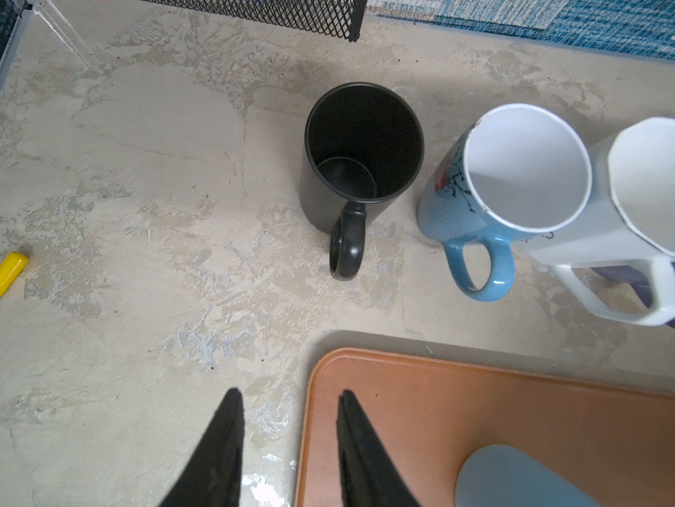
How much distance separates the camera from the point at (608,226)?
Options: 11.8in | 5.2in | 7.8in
7.8in

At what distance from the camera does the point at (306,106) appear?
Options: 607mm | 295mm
295mm

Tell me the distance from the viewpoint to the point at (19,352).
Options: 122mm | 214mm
214mm

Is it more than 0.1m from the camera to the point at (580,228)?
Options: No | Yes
Yes

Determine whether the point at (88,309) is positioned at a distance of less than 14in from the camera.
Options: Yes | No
Yes

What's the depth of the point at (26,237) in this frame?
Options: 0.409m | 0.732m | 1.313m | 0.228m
0.228m

